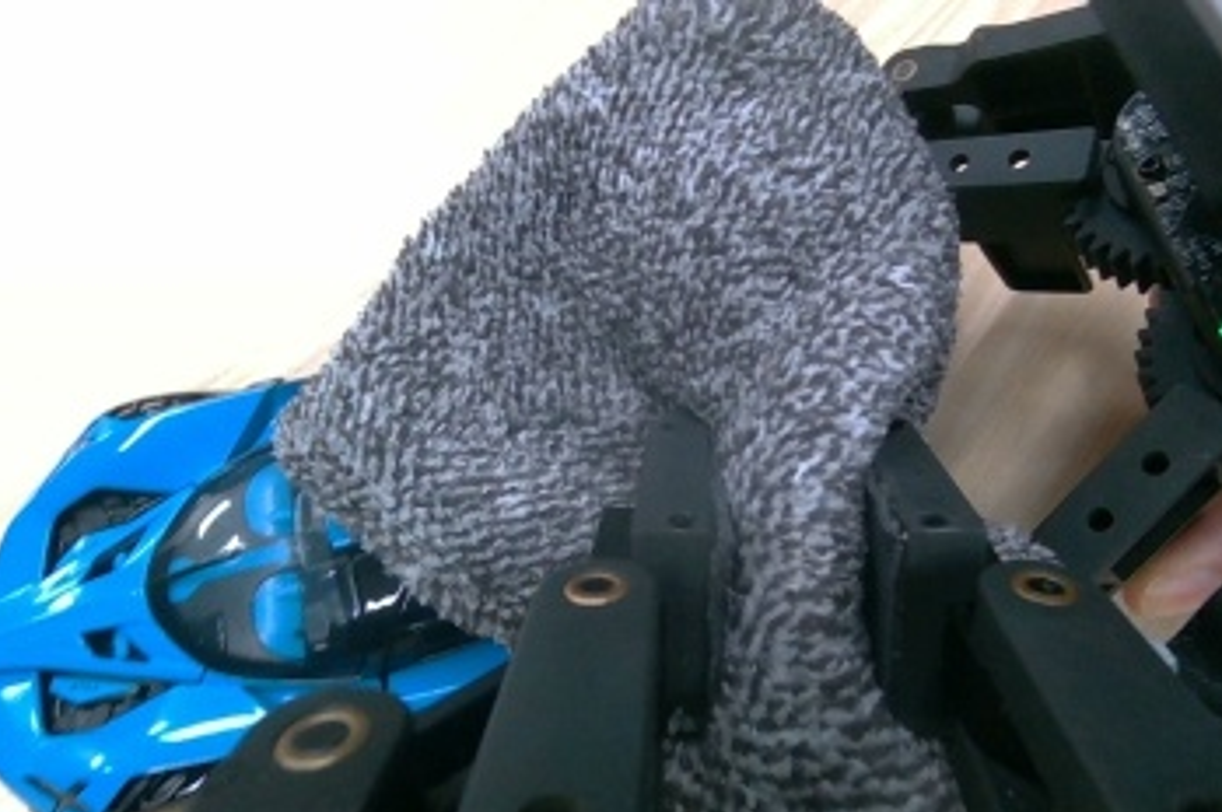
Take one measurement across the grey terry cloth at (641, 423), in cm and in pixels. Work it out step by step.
Real size ≈ 8.4 cm
Endpoints: (277, 432), (921, 417)
Apparent size = √((921 - 277)² + (432 - 417)²) = 644 px
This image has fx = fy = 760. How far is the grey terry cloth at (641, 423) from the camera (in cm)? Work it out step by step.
Depth = focal length × real size / apparent size = 760 × 8.4 / 644 = 9.9 cm
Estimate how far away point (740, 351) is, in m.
0.093
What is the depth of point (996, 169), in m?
0.128
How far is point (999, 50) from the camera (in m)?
0.132
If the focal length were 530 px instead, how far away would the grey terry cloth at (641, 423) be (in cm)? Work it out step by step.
Depth = focal length × real size / apparent size = 530 × 8.4 / 644 = 6.9 cm
